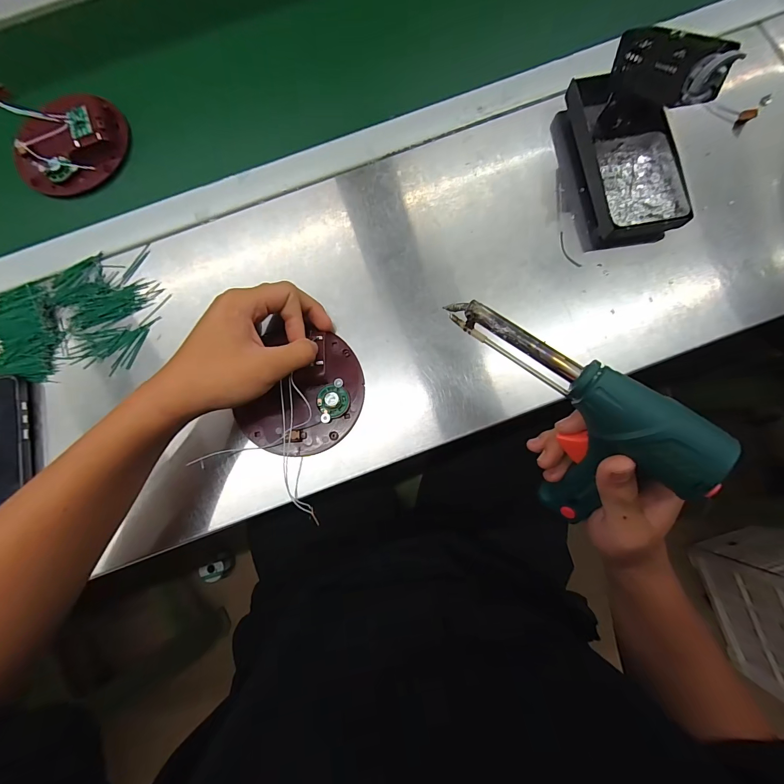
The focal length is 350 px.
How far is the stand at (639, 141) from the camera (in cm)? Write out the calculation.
Edge pixels: (668, 28), (596, 250)
Real size ≈ 20.2 cm
Size in pixels = √((668 − 596)² + (250 − 28)²) = 233 px
Depth = focal length × real size ÷ size in pixels = 350 × 20.2 ÷ 233 = 30.3 cm
